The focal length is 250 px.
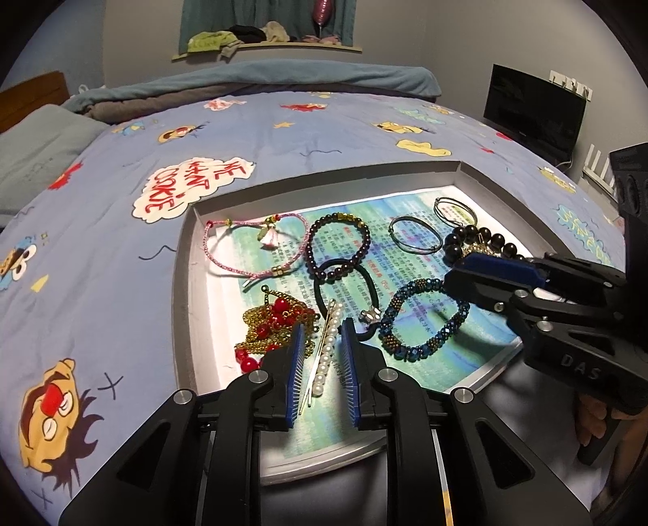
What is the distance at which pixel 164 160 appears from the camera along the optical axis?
0.310m

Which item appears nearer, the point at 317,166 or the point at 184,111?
the point at 317,166

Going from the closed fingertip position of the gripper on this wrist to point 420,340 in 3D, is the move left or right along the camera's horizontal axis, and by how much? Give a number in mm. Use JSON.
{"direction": "right", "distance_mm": 56}

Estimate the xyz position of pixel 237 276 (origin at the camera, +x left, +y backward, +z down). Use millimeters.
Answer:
(58, -162, 6)

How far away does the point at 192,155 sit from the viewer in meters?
0.319

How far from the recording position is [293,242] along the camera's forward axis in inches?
7.39

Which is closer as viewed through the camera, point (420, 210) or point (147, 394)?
point (147, 394)

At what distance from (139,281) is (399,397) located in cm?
18.7

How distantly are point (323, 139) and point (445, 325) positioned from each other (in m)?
0.342

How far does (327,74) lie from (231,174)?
92.3 centimetres

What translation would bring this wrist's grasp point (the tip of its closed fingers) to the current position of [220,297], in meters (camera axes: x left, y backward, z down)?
(0.066, -0.020, -0.015)

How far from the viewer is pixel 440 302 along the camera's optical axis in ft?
0.500

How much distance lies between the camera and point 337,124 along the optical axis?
44.6cm

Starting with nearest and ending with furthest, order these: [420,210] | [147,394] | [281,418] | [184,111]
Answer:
[281,418]
[147,394]
[420,210]
[184,111]

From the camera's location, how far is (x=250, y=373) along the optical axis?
0.256 feet

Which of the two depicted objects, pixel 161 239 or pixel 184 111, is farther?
pixel 184 111

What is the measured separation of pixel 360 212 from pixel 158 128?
620 millimetres

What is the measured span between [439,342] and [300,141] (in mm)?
346

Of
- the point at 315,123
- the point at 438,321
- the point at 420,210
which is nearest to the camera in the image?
the point at 438,321

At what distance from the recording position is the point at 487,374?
0.282 feet

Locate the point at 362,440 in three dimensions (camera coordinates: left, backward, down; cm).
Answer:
(-1.7, -9.2, 7.8)

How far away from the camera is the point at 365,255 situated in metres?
0.181

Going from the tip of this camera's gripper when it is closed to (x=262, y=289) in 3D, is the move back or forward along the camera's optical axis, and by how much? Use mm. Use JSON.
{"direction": "forward", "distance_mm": 25}

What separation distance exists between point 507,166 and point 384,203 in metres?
0.391

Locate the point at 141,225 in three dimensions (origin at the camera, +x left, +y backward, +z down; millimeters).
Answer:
(181, -196, -41)

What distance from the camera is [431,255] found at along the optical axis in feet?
0.599

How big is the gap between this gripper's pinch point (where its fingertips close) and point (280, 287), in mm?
45
